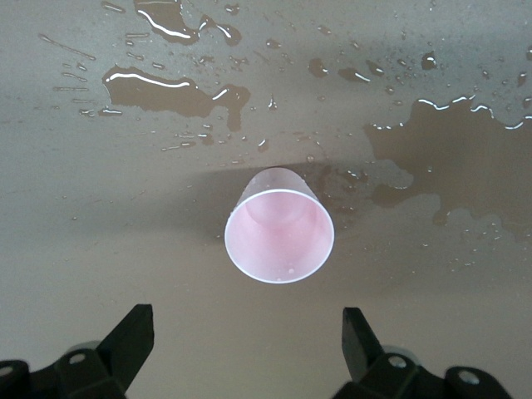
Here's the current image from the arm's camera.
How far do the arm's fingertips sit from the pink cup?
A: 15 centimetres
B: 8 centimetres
A
